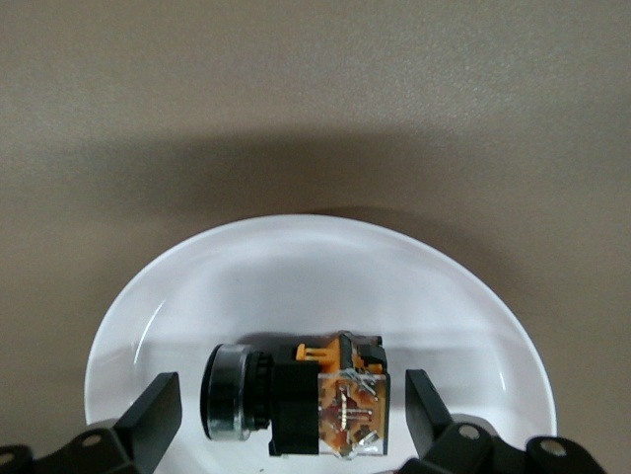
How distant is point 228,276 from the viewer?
0.497 feet

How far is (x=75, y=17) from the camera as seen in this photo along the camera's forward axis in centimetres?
13.6

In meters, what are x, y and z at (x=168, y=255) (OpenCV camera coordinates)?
(-0.054, 0.006, 0.138)

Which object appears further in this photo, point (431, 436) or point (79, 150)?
point (79, 150)

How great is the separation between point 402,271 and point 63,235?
0.140 metres

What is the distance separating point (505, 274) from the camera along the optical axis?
5.73 inches

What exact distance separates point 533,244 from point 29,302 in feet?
0.701

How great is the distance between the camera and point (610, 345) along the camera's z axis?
148 millimetres

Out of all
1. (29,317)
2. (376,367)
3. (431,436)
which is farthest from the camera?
(29,317)

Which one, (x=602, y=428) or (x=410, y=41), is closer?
(x=410, y=41)

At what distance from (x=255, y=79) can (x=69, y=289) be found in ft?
0.399

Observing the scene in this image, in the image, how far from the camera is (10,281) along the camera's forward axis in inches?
6.61

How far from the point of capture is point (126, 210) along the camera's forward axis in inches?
6.05

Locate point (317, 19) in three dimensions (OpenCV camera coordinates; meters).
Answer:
(0.000, -0.074, 0.128)

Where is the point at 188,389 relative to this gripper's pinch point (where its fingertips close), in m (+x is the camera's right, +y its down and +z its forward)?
(-0.047, 0.007, 0.005)

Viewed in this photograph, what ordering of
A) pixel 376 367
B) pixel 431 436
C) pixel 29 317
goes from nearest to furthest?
pixel 431 436, pixel 376 367, pixel 29 317

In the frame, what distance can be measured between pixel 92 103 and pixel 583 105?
0.577 feet

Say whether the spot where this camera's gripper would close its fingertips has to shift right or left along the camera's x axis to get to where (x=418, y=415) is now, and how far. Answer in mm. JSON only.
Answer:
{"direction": "right", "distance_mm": 45}

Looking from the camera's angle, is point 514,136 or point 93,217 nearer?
point 514,136

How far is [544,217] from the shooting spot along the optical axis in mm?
138

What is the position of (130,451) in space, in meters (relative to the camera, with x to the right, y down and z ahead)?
(-0.055, 0.063, 0.112)

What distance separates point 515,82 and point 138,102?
13.4cm

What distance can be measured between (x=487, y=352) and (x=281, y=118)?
119 mm

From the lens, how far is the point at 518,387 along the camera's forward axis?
148 mm

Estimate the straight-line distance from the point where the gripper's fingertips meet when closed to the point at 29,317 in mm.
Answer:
123

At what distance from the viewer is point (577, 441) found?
161mm

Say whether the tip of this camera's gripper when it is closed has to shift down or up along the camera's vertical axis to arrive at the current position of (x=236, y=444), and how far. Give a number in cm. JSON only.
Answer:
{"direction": "down", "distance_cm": 3.6}
